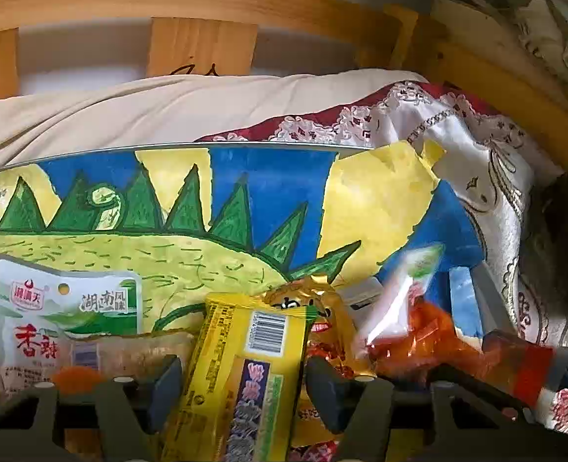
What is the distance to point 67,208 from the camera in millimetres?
231

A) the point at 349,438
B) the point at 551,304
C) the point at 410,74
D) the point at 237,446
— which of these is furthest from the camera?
the point at 410,74

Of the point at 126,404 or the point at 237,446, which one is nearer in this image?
the point at 126,404

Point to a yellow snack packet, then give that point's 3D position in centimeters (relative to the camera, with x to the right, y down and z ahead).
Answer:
(247, 376), at (-1.5, 6.1, 14.4)

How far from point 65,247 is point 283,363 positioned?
16.9cm

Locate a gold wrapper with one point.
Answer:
(311,307)

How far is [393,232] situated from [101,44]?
343 mm

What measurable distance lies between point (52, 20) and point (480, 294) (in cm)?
43.8

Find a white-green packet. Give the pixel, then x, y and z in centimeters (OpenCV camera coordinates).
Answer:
(64, 312), at (-12.3, 4.4, 17.6)

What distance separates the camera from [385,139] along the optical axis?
0.325 meters

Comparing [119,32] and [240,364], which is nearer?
[240,364]

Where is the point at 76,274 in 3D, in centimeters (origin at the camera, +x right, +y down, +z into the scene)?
(-12.5, 2.4, 19.5)

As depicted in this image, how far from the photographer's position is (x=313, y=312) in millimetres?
199

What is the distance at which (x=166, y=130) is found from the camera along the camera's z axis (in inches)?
11.03

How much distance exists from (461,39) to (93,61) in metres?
0.471

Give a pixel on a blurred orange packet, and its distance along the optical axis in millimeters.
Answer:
(414, 332), 161 millimeters

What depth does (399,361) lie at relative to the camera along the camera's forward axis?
0.509 ft

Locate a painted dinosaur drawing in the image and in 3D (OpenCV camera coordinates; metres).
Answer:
(153, 209), at (-0.091, -0.017, 0.245)

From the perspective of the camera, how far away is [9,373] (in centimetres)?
12.4

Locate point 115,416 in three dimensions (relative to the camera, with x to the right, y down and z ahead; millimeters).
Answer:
(-38, 42, 69)

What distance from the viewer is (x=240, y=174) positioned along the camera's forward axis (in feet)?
0.882

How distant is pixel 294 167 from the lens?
0.915ft
